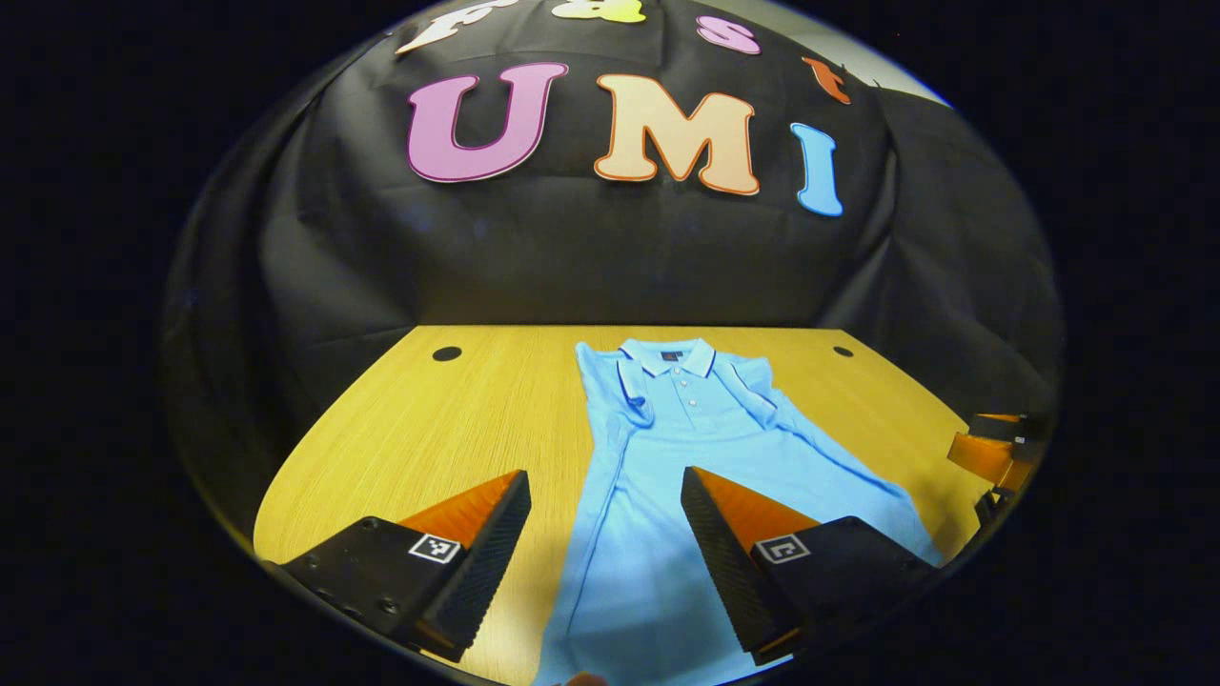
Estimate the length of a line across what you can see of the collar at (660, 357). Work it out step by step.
Physical size ~ 14.5 cm
Edges: (628, 357), (714, 357)
Size in pixels = 714 - 628 = 86 px
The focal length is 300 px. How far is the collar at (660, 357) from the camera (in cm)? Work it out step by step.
Depth = focal length * physical size / size in pixels = 300 * 14.5 / 86 = 50.6 cm
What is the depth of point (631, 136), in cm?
41.4
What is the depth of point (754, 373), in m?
0.44
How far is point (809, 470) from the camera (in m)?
0.26
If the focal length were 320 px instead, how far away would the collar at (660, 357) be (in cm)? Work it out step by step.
Depth = focal length * physical size / size in pixels = 320 * 14.5 / 86 = 54.0 cm
